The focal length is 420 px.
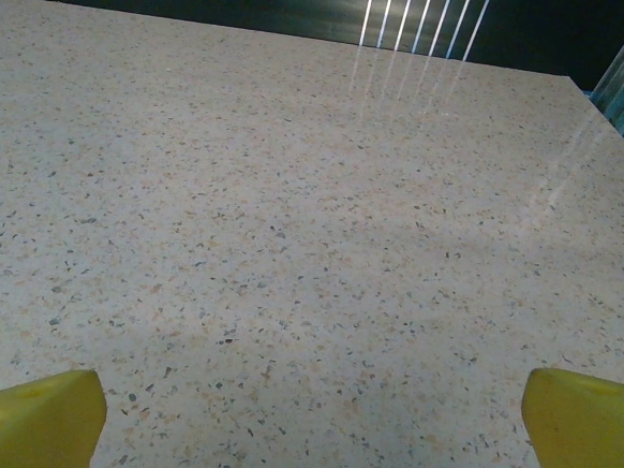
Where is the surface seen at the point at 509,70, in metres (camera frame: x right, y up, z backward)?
(0.208, 0.172, -0.442)

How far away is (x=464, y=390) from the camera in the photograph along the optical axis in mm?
183

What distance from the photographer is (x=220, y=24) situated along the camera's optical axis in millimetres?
423

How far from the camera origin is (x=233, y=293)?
20.0cm

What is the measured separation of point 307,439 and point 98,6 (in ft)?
1.461

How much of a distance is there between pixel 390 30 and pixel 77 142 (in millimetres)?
316

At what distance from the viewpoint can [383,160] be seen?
29.4 cm

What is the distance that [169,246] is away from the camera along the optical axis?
0.703 feet

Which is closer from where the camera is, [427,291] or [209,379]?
[209,379]

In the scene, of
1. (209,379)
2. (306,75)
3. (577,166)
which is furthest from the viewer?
(306,75)

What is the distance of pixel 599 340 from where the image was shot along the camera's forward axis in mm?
212

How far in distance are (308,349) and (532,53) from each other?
0.418 metres

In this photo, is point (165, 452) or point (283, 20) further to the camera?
point (283, 20)

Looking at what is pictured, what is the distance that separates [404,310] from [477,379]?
44 millimetres

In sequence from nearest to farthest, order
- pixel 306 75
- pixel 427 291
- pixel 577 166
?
pixel 427 291, pixel 577 166, pixel 306 75

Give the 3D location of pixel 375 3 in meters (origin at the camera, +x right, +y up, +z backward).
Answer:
(0.062, 0.223, -0.406)

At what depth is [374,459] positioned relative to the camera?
0.157m

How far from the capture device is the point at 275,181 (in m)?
0.262

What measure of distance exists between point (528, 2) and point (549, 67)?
77mm

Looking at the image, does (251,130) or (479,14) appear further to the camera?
(479,14)

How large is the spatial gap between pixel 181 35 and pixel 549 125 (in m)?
0.343

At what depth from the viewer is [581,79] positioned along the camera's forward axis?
17.88 inches

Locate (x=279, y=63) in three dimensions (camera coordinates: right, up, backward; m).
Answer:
(-0.029, 0.152, -0.376)
